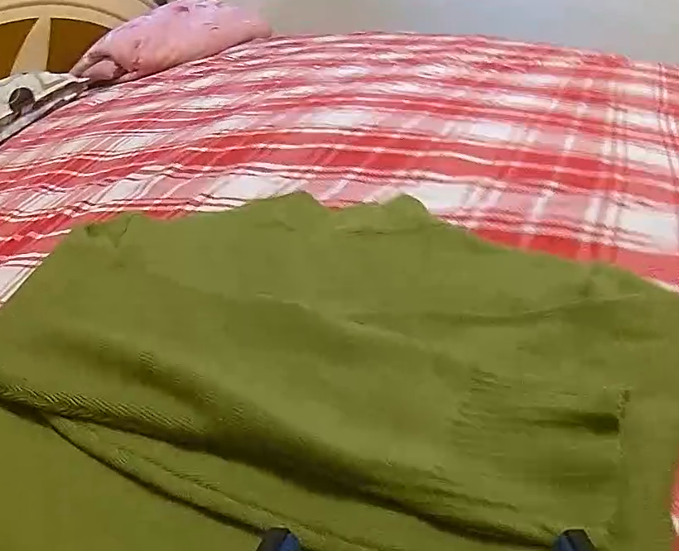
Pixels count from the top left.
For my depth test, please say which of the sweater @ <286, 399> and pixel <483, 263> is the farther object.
pixel <483, 263>
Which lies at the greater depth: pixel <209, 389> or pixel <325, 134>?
pixel <325, 134>
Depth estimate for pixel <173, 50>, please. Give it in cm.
~132.4 cm
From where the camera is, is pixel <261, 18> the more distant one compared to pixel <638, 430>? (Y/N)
Y
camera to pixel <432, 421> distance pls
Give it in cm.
~19.0 cm
